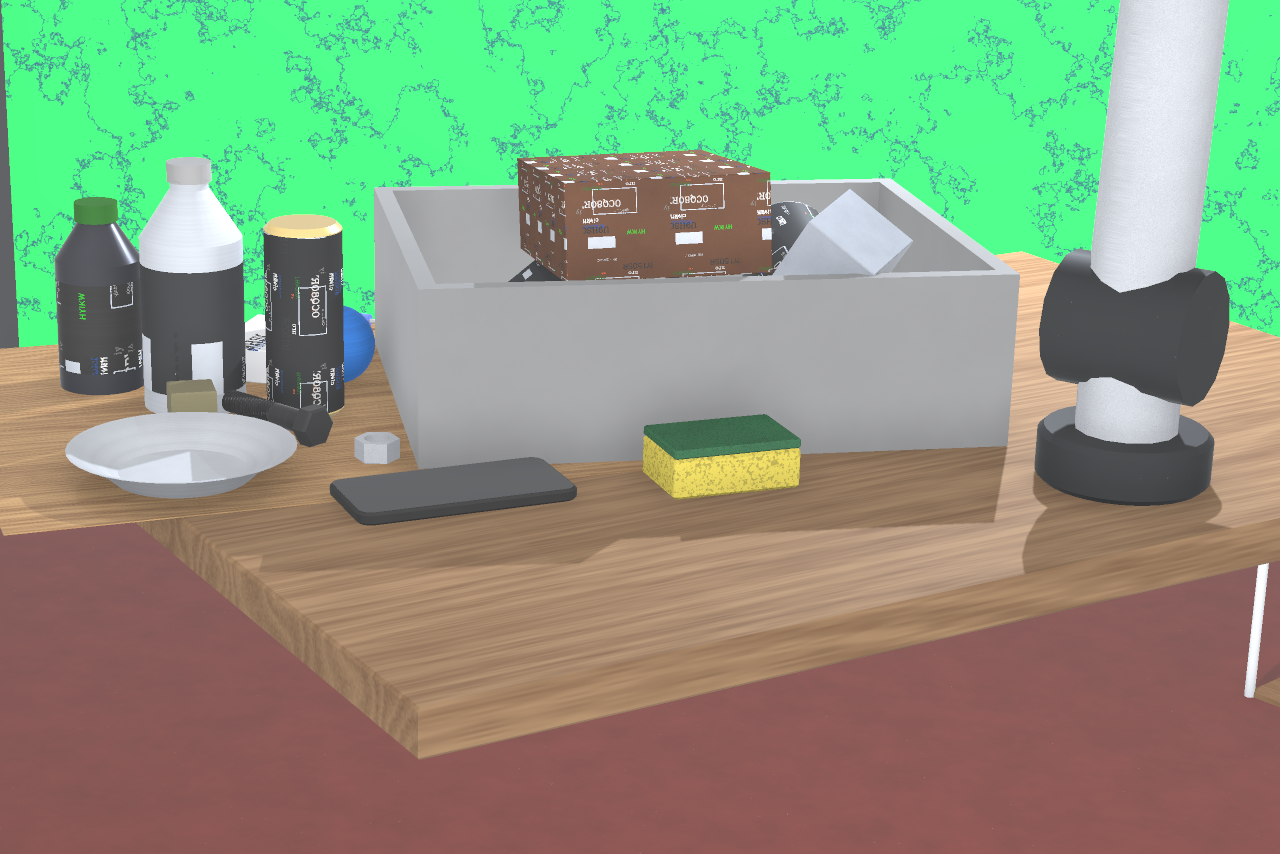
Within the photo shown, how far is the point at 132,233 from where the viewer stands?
4.104m

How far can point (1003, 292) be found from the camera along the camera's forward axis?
166.3cm

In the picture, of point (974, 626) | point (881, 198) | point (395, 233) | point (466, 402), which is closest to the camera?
point (974, 626)

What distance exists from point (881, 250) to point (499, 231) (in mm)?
341

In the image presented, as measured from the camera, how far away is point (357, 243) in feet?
13.415

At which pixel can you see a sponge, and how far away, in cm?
(721,456), 158.1 cm

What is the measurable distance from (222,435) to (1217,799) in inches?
62.17

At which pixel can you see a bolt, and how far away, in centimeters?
(295, 420), 165.5 centimeters

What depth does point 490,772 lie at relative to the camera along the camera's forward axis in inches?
112.86

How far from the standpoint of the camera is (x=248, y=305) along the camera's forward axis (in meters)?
4.131

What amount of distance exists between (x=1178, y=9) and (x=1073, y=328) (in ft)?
0.683

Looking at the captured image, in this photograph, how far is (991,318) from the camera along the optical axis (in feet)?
5.469

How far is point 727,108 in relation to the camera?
3.989 metres

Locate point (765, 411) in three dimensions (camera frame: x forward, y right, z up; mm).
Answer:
(1656, 83, 10)

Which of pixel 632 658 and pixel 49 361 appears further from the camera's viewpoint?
pixel 49 361

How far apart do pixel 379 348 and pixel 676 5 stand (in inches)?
85.78

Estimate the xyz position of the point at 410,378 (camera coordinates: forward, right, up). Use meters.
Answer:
(1.652, -0.151, 0.032)

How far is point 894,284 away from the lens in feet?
5.401

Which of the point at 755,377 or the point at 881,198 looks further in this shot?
the point at 881,198
